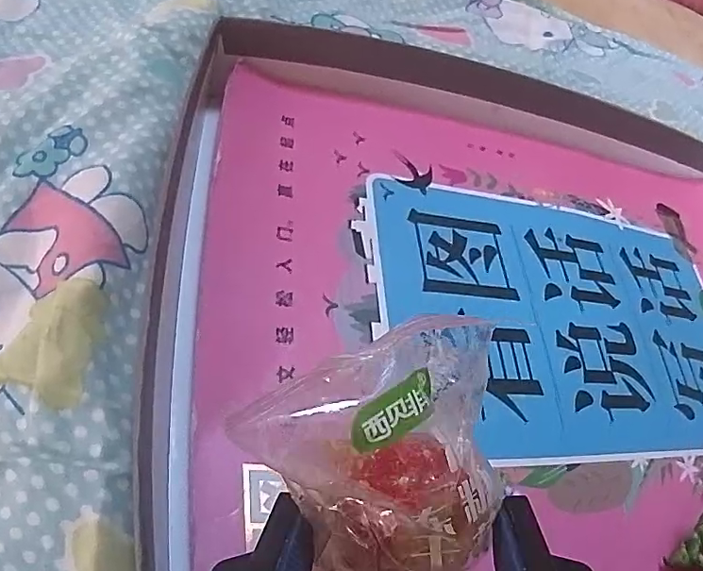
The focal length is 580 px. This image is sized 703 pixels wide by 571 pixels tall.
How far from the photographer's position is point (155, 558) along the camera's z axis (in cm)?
10.8

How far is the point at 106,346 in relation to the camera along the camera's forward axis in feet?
0.500

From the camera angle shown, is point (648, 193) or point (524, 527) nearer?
point (524, 527)

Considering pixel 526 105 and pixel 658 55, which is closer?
pixel 526 105

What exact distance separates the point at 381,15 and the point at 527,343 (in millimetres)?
224

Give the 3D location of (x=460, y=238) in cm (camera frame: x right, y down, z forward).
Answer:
(4.1, -1.8, 21.6)

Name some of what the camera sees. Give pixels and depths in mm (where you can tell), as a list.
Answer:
- clear-wrapped snack [397,461]
- shallow brown box [166,281]: 152 mm
- pink book [279,243]: 190 mm

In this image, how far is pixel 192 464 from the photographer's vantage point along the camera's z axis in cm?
14.0

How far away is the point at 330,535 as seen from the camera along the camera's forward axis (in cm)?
10.1

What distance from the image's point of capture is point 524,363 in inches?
7.41

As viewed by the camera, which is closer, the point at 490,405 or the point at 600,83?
the point at 490,405

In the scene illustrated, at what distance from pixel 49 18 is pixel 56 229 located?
145 mm

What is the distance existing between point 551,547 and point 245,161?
0.539 feet

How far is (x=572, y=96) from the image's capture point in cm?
26.0

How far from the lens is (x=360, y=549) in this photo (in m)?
0.100

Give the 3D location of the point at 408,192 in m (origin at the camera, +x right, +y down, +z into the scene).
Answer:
(0.021, -0.036, 0.223)

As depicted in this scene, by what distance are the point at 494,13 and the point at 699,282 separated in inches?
8.86

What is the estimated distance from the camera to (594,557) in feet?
0.495
